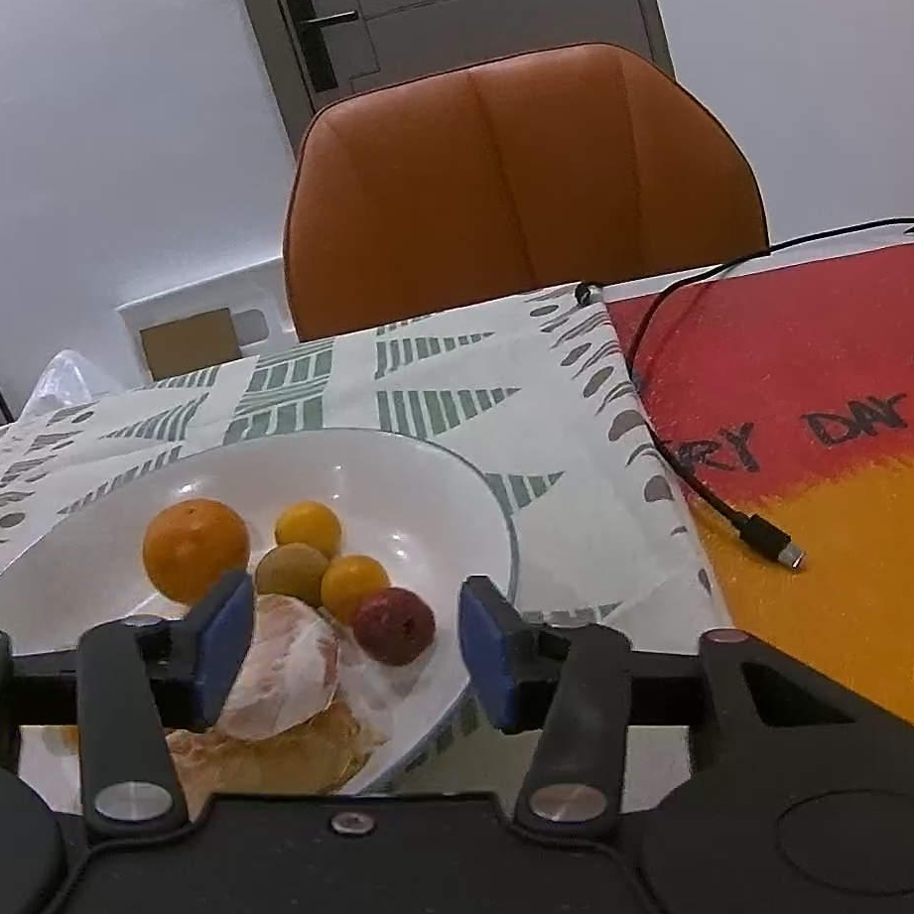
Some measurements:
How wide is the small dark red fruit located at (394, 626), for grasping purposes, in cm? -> Roughly 2.4 cm.
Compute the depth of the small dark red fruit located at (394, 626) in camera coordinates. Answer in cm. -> It's about 21.3 cm away.
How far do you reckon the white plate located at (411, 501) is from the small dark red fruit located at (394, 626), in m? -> About 0.060 m.
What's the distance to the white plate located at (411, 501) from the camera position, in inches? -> I'd estimate 10.4 in.
